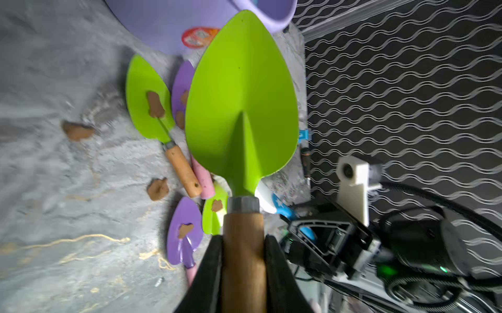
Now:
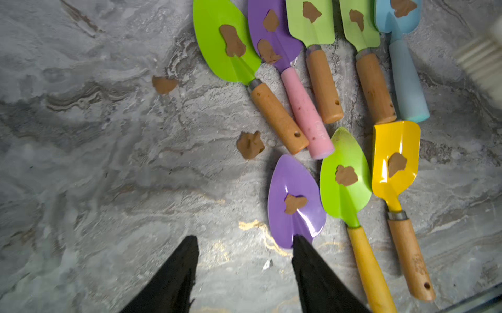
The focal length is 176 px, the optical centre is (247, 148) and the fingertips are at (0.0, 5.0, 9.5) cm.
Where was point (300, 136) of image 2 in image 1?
[198, 186]
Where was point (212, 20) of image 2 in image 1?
[140, 84]
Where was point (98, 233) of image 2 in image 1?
out of view
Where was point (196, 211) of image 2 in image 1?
[99, 254]
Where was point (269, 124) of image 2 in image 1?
[175, 173]
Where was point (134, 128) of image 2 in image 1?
[25, 176]
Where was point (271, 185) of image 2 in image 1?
[172, 219]
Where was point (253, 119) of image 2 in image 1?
[163, 168]
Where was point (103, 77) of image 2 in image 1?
out of view
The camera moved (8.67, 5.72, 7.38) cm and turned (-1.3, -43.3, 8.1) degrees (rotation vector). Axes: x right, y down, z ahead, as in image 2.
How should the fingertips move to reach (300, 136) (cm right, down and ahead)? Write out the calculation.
Same point in image 1: (198, 186)
Lens distortion: small, but non-square pixels can throw off triangulation
Depth by eye ≈ 17.9 cm
Right of the camera = (x - centre x) * depth / focal length = (300 - 247) * 17.9 / 176 = 5.4 cm
Down from the camera = (y - centre y) * depth / focal length = (136 - 148) * 17.9 / 176 = -1.2 cm
Offset = (right, down, depth) - fingertips = (5.4, -1.2, 17.9) - (0.0, 5.0, 9.5) = (5.4, -6.2, 8.4) cm
Between the fingers? no
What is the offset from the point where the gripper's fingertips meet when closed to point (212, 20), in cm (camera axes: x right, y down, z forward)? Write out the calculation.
Same point in image 1: (140, 84)
Lens distortion: small
Corrected for the turn = (140, 84) rotated by (1.3, 43.3, -8.1) degrees = (277, 93)
Disparity in y = 93 - 20 = 73 px
Pixels from centre = 93 - 148 = -55 px
Depth = (focal length * move down - pixels from centre * move ahead) / disparity = (176 * 5.72 - (-55) * 7.38) / 73 = (1006.72 - (-405.9)) / 73 = 1412.62 / 73 = 19.4 cm
Right of the camera ≈ -3.9 cm
Down from the camera ≈ -13.2 cm
Offset = (right, down, depth) - fingertips = (-3.9, -13.2, 19.4) - (0.0, 5.0, 9.5) = (-3.9, -18.2, 9.9) cm
Between the fingers? no
